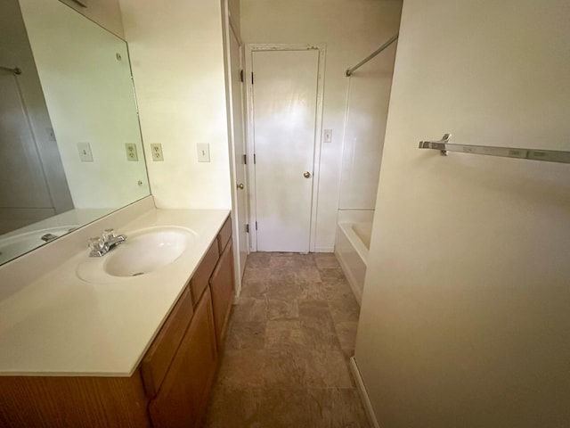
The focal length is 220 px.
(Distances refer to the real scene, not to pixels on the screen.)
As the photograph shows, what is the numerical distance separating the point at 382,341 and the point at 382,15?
8.71 ft

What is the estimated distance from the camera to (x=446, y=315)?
25.0 inches

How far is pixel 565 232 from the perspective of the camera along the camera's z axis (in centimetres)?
38

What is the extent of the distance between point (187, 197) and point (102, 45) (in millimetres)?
941

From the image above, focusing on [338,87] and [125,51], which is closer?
[125,51]

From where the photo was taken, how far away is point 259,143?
2.31 metres

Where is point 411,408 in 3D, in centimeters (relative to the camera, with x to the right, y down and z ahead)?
(46, 70, 79)

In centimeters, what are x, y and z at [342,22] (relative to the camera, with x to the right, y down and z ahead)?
(53, -177, 202)

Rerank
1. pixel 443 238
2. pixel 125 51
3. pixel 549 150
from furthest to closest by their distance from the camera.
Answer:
1. pixel 125 51
2. pixel 443 238
3. pixel 549 150

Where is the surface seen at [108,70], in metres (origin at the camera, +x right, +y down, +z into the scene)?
(-1.02, -0.82, 1.26)

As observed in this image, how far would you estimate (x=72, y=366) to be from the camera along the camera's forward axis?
1.64ft

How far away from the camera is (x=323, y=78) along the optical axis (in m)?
2.15

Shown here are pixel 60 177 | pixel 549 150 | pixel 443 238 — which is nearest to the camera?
pixel 549 150

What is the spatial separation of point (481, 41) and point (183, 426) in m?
1.50

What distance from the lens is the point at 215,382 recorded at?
129 cm

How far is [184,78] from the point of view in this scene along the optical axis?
1.36 m

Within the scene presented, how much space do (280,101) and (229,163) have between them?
1.09m

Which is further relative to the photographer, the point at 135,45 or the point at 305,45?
the point at 305,45

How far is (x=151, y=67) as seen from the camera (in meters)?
1.35

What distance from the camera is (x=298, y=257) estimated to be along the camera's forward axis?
2631 mm

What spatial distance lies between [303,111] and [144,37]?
4.51 ft

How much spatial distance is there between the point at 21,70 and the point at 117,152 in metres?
0.52
